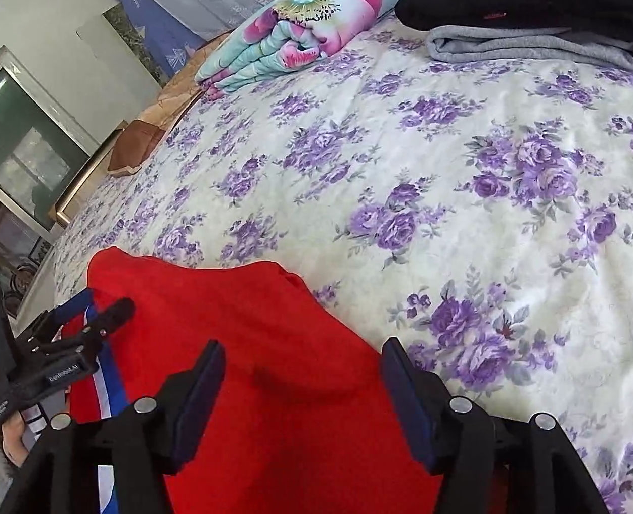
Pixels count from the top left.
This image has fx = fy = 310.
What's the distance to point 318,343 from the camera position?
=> 0.125m.
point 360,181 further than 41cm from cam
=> No.
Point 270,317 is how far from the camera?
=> 0.143m.
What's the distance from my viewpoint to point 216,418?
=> 0.124m.
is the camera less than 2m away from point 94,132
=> Yes.
